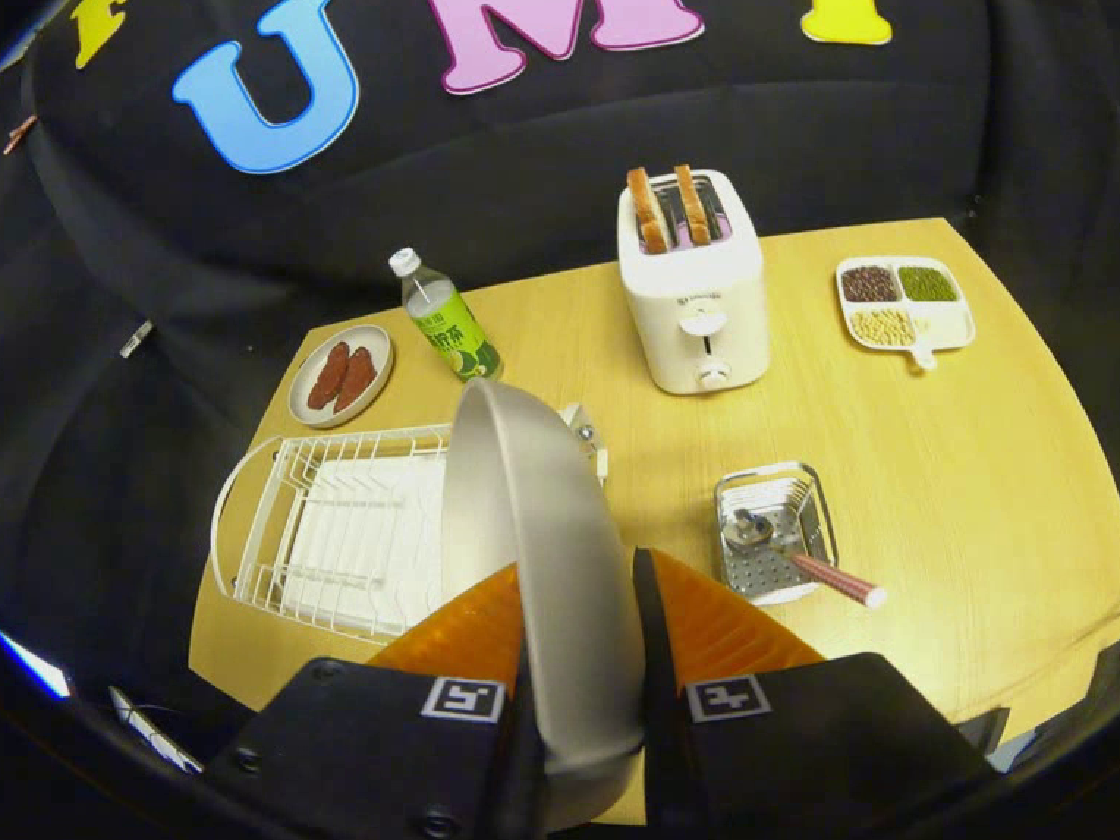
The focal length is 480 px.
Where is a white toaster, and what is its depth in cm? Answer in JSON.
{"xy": [698, 285], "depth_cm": 36.5}
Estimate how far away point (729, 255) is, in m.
0.372
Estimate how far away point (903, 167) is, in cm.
63.2
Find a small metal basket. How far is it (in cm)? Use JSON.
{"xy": [776, 490], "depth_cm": 33.4}
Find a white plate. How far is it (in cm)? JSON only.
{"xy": [365, 336], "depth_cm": 67.8}
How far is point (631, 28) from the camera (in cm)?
45.7
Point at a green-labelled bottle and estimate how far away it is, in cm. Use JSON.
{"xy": [431, 299], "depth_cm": 45.9}
